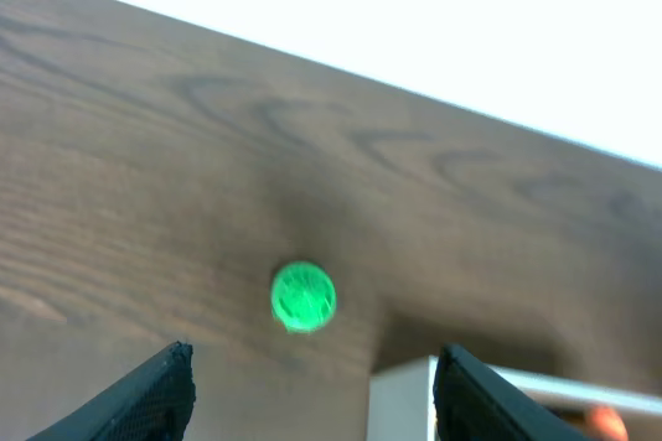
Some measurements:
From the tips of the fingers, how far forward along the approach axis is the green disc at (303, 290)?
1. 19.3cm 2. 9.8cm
1.
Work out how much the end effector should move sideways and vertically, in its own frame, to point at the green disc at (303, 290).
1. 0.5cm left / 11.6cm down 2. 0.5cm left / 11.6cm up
1.
